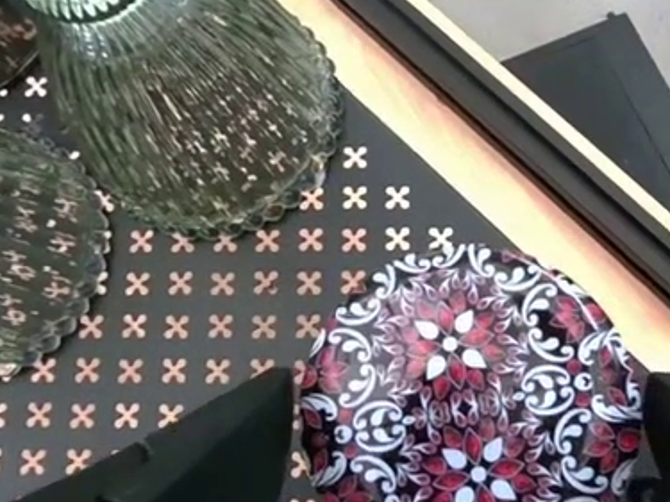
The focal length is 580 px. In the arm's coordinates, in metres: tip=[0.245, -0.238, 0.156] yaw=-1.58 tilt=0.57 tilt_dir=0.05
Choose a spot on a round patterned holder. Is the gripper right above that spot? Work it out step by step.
Round patterned holder: at (472, 381)
Going straight down, the gripper lands at: (477, 397)
Error right in the picture: about -0.001 m
Error up in the picture: about 0.002 m
Picture right, in the arm's axes = (cos(yaw), sin(yaw)) = (cos(-1.58), sin(-1.58)) = (-0.009, -1.000)
Picture up, in the arm's axes = (-sin(yaw), cos(yaw)) = (1.000, -0.009)
Move = error right * picture right + error up * picture up = -0.001 * (-0.009, -1.000) + 0.002 * (1.000, -0.009) = (0.002, 0.001) m
New position = tip + move = (0.245, -0.238) + (0.002, 0.001) = (0.247, -0.237) m
Length of the move = sqrt(0.002^2 + 0.001^2) = 0.002 m
Lined up (within 0.02 m)? 0.002 < 0.02, so yes
